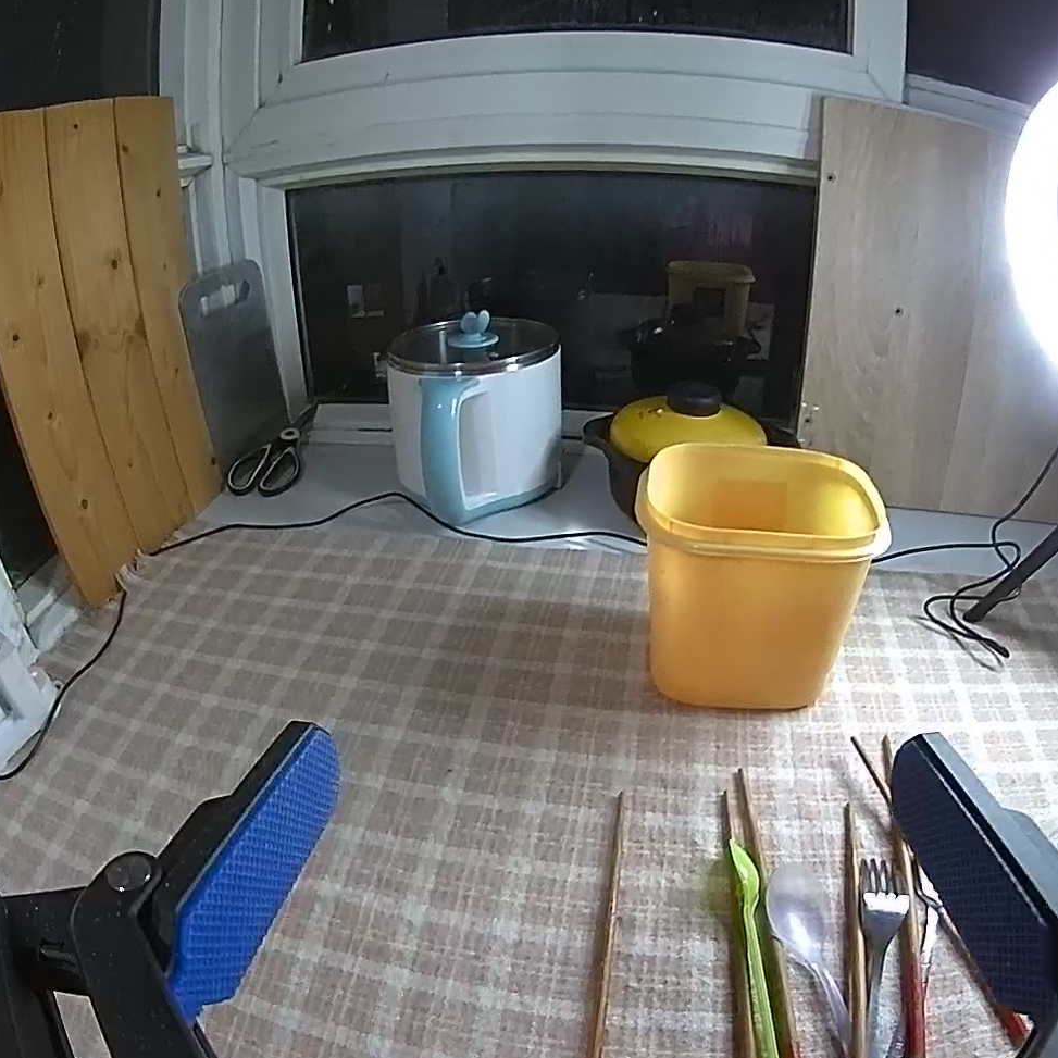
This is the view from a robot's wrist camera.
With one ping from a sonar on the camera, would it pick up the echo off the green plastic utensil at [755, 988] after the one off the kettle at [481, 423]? no
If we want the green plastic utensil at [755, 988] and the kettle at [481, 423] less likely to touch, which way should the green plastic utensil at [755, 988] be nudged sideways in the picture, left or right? right
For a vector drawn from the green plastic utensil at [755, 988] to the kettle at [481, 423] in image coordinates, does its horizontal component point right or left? left
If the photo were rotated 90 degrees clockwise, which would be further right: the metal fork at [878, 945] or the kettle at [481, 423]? the kettle
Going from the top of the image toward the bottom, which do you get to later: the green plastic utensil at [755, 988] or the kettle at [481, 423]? the green plastic utensil
